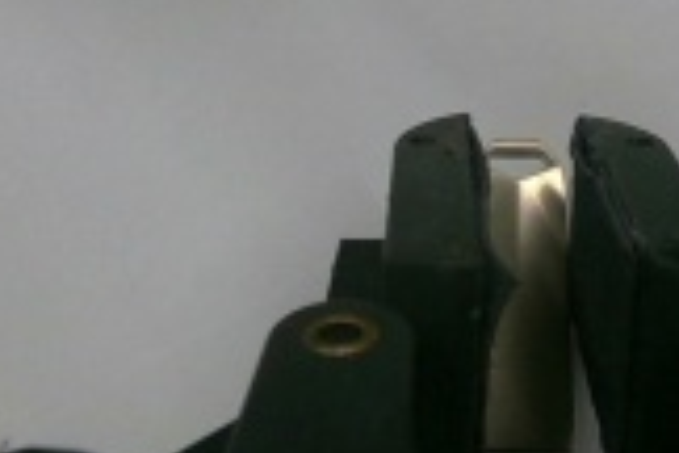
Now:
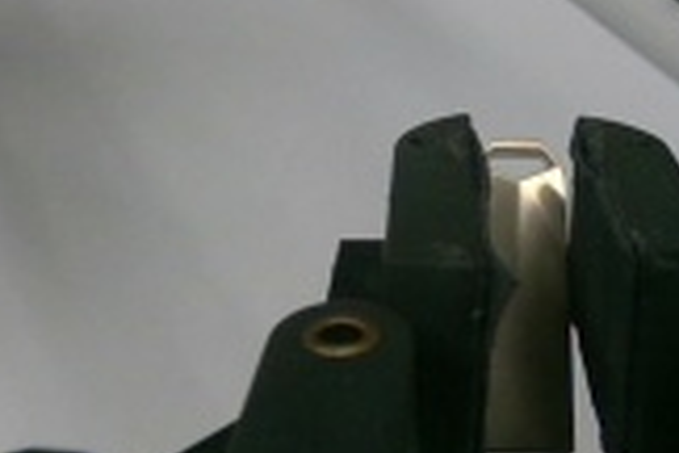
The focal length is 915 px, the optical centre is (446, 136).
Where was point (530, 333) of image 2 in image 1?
on the gripper
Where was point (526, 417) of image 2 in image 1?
on the gripper
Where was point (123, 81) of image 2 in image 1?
out of view
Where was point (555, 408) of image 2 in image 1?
on the gripper
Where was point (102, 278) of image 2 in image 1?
out of view
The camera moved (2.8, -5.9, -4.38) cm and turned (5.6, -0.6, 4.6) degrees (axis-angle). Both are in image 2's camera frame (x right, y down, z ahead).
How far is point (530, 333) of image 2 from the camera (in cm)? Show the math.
Match in image 1: it moves with the camera, so can't triangulate
Estimated depth ≈ 8.8 cm
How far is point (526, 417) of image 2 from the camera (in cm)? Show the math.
Match in image 1: it moves with the camera, so can't triangulate
Estimated depth ≈ 8.7 cm
